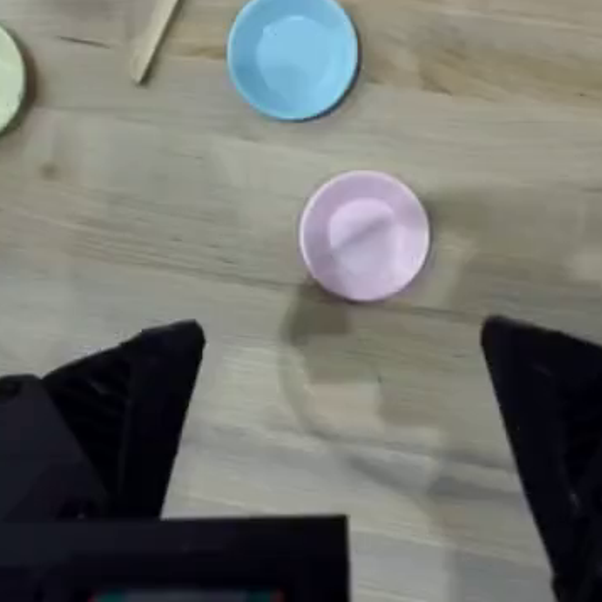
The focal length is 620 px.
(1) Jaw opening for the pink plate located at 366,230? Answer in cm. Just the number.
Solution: 7.7
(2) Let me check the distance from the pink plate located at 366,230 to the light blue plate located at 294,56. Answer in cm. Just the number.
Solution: 11.4
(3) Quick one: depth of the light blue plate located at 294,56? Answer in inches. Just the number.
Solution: 14.7
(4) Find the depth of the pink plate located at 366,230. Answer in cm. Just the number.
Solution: 37.5
